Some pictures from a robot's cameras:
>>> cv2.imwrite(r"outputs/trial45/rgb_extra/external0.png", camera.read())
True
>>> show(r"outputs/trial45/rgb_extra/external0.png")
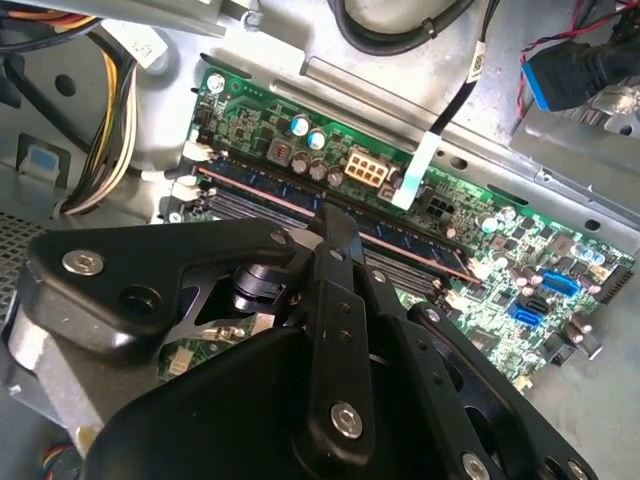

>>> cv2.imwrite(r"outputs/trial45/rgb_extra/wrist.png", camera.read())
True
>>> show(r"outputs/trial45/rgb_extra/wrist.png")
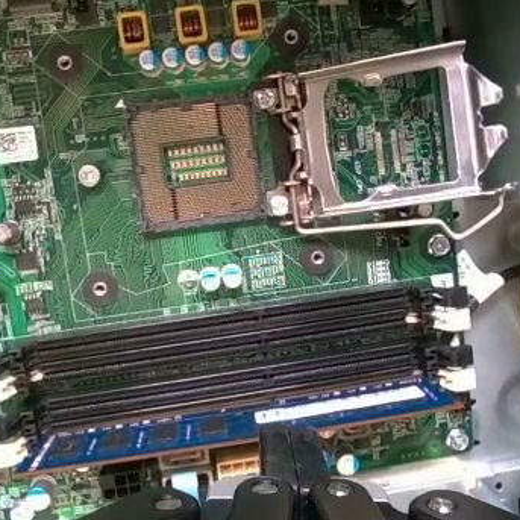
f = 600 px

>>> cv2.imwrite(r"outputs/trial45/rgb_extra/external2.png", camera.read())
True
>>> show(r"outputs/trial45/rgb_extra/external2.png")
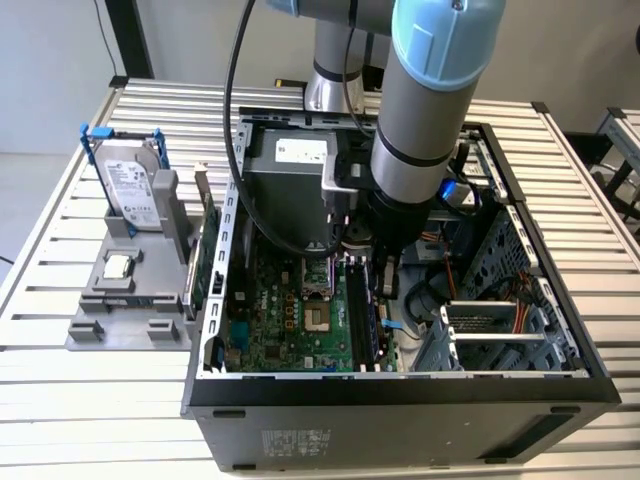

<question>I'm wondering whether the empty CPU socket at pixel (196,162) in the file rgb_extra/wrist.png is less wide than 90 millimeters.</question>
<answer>yes</answer>
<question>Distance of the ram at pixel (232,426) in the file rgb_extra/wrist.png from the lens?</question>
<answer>Estimated at 188 millimeters.</answer>
